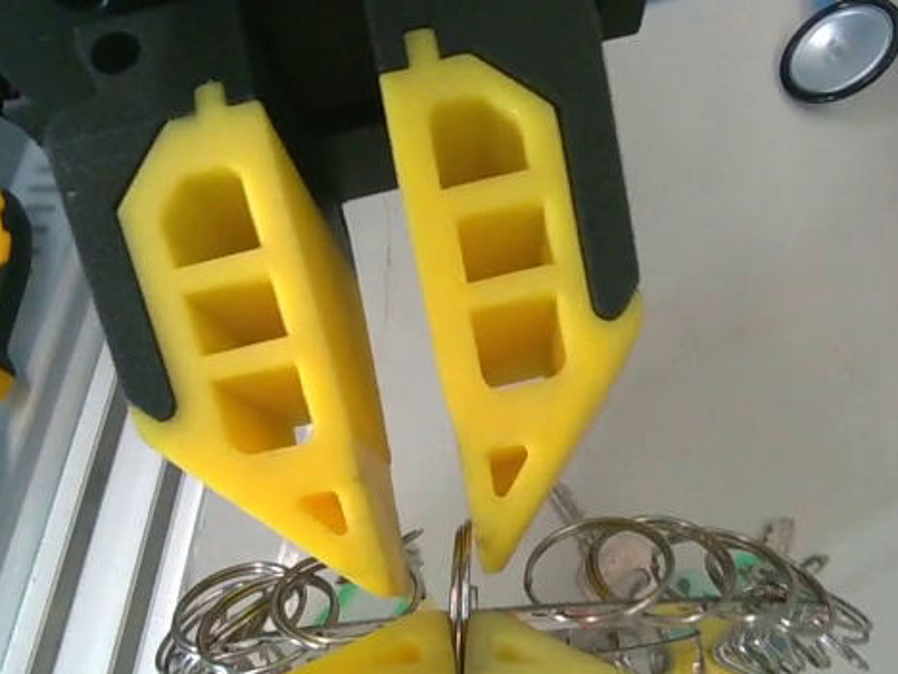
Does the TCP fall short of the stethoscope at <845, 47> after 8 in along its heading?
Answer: Yes
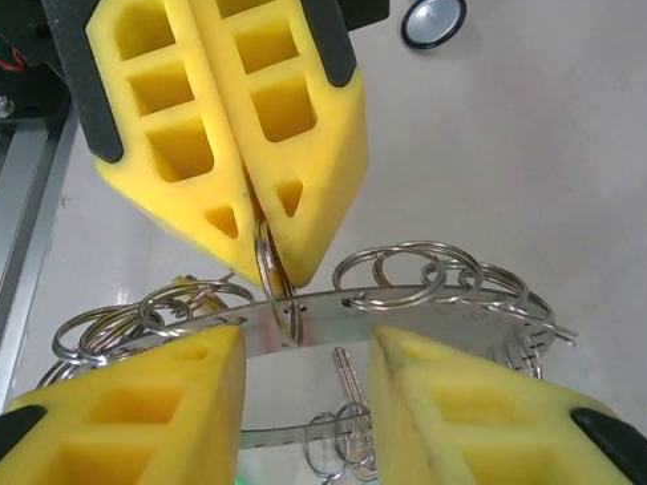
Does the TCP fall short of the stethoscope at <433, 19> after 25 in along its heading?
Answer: No
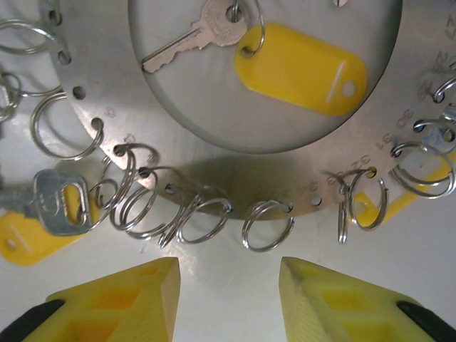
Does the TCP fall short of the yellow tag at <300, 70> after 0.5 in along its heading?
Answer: Yes
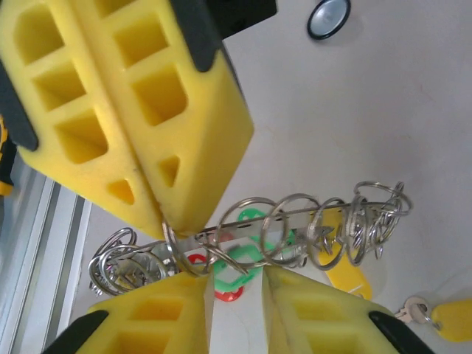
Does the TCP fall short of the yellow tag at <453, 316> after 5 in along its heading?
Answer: No
